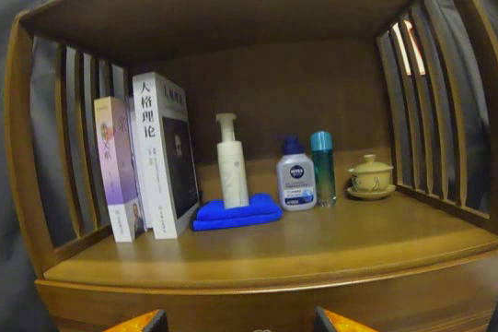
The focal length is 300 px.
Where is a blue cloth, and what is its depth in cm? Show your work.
Pixel: (262, 210)
Endpoints: (196, 217), (278, 206)
Size in pixels = √((278 - 196)² + (217 - 206)²) = 83 px
Actual size ≈ 12.4 cm
Depth = focal length × actual size / size in pixels = 300 × 12.4 / 83 = 44.8 cm
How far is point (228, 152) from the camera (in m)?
0.485
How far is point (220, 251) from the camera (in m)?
0.347
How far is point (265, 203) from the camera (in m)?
0.466
